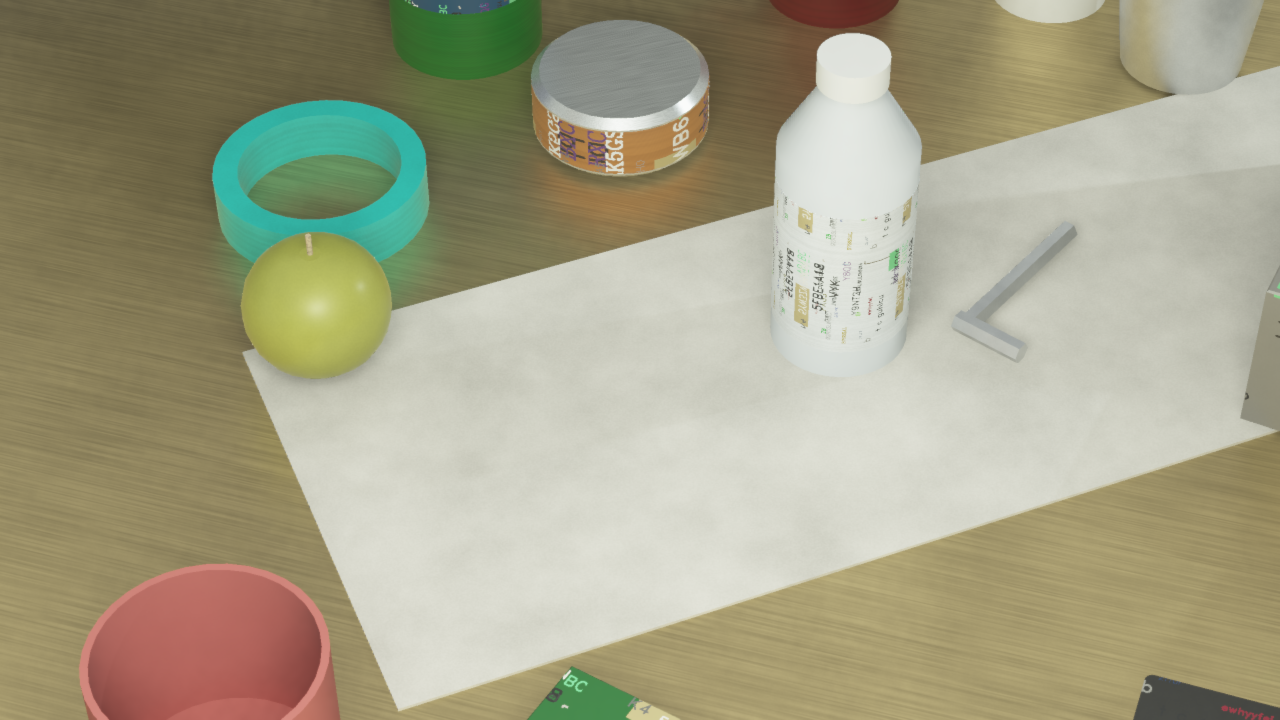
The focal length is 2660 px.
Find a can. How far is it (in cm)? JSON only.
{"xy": [620, 98], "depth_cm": 124.7}
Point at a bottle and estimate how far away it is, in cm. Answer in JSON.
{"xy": [845, 216], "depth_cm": 109.4}
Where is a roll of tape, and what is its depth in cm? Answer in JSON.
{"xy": [314, 138], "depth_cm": 126.7}
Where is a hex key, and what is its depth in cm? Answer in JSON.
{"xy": [1005, 290], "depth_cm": 118.5}
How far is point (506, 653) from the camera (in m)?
1.046
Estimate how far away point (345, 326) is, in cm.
112.4
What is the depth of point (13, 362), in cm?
117.2
